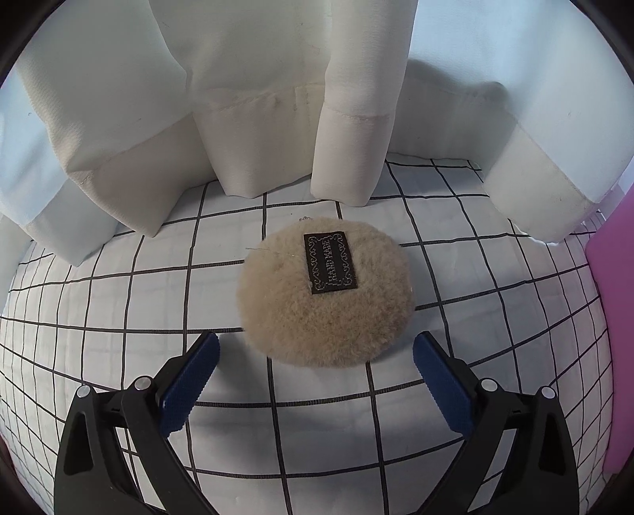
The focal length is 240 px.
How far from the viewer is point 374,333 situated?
85 mm

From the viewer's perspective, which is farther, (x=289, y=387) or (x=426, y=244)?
(x=426, y=244)

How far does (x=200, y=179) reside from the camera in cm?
15.9

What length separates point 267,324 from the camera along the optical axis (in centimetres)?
8.7

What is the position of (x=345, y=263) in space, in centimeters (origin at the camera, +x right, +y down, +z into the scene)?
(1.0, 0.0, 8.8)

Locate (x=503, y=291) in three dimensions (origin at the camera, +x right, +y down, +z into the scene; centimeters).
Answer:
(12.4, 1.8, 12.6)

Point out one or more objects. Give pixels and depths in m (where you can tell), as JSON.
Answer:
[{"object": "round beige fluffy pouch", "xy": [325, 297], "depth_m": 0.083}, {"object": "fine chain", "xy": [303, 219]}, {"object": "checked bedspread", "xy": [119, 309], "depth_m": 0.119}]

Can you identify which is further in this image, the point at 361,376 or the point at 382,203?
the point at 382,203

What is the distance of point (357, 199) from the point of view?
0.488ft

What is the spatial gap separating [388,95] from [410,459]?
0.171 meters

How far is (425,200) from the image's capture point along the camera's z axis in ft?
0.525

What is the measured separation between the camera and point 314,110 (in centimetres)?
11.5

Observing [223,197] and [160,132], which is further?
[223,197]

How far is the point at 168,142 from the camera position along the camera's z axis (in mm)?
112

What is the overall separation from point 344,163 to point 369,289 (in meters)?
0.072

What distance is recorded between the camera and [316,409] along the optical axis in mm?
100

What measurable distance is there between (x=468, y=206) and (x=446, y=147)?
62 millimetres
